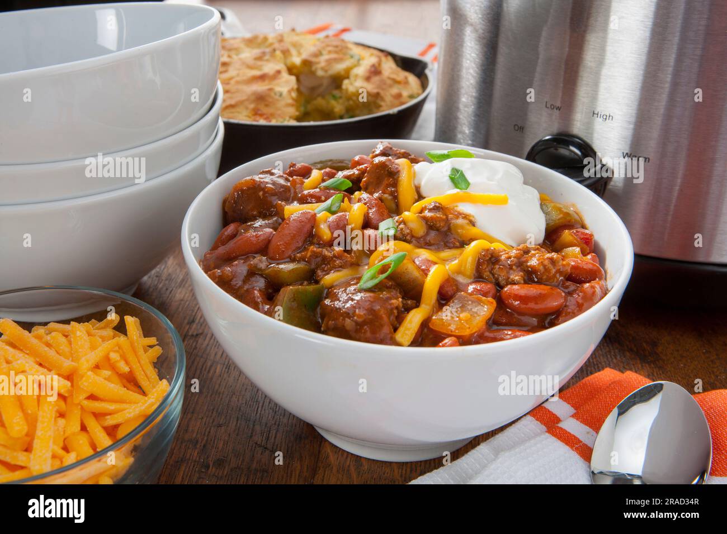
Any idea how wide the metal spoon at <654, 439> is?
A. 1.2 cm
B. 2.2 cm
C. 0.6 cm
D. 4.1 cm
D.
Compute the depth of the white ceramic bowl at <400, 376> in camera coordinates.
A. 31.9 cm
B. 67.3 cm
A.
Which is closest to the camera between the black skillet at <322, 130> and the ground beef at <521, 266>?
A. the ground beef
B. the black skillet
A.
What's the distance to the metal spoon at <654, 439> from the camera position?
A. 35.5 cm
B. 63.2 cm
A.
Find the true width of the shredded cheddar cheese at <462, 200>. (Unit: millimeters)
4 mm
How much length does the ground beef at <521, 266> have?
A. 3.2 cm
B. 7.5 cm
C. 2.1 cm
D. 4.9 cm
A.
